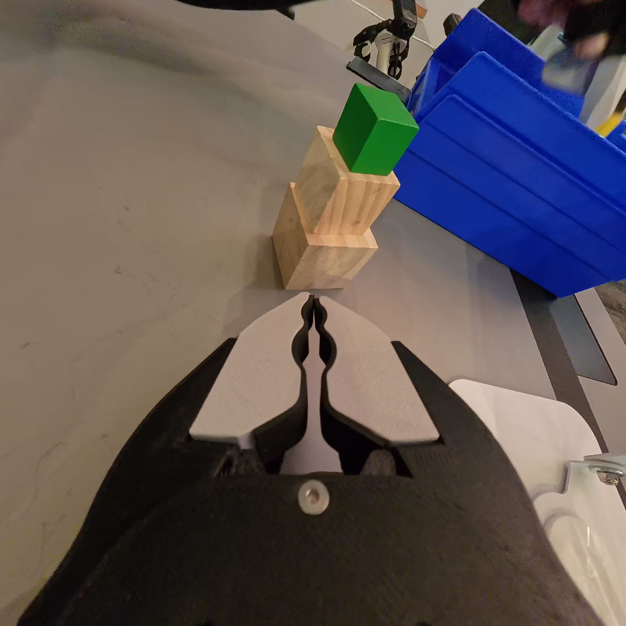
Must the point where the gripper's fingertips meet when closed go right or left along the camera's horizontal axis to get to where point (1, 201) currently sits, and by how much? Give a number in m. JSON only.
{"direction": "left", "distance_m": 0.174}

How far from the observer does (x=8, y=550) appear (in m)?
0.094

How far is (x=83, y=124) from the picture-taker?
0.619ft

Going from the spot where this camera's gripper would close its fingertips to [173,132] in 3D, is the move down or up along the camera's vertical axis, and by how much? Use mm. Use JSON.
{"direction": "up", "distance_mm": 143}

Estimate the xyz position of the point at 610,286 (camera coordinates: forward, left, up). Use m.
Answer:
(2.318, -2.629, 0.235)

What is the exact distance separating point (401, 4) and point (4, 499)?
86.2 centimetres

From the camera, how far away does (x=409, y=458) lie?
0.199ft

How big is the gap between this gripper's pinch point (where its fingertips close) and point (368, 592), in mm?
117

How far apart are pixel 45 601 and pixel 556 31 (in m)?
3.653

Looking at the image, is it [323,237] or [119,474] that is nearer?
[119,474]

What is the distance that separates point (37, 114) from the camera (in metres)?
0.179

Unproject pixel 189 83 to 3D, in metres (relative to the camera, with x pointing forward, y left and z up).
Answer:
(0.255, 0.120, 0.222)

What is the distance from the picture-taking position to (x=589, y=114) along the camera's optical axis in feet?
0.705

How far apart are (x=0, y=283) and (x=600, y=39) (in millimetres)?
407

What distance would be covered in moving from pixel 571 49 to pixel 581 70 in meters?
0.019

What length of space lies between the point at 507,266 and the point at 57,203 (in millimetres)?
424

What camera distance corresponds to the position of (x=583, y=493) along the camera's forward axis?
0.634ft

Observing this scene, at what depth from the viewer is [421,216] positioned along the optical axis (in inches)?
11.89

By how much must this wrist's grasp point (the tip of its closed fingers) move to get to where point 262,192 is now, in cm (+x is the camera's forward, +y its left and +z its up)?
(8.0, 4.4, 9.6)

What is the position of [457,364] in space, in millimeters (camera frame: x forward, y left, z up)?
(218, -120, -43)

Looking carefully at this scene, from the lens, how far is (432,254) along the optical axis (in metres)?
0.276

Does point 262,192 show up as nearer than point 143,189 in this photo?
No

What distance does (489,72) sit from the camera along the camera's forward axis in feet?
0.623

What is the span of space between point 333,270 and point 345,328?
8.6 cm

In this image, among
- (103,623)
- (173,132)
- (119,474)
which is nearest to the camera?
(103,623)

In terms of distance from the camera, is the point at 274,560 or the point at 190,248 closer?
the point at 274,560

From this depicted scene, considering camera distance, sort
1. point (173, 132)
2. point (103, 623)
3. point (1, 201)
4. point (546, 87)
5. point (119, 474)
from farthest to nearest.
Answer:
point (546, 87) > point (173, 132) > point (1, 201) > point (119, 474) > point (103, 623)
